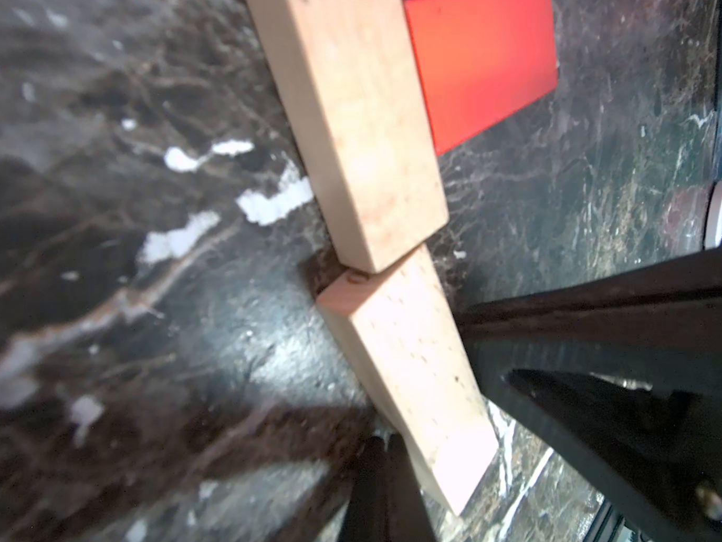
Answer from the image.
far object pixel (x=562, y=202) vs pixel (x=440, y=83): pixel (x=562, y=202)
pixel (x=240, y=452) camera range: 7.7 cm
range pixel (x=240, y=452) to pixel (x=440, y=83): 8.5 cm
sensor-to-pixel (x=16, y=118) distance: 5.0 cm
nearest to cam (pixel (x=460, y=449)|pixel (x=314, y=220)): pixel (x=314, y=220)
pixel (x=686, y=206) distance to camera: 29.4 cm
3D distance between pixel (x=460, y=449) and pixel (x=314, y=220): 7.3 cm
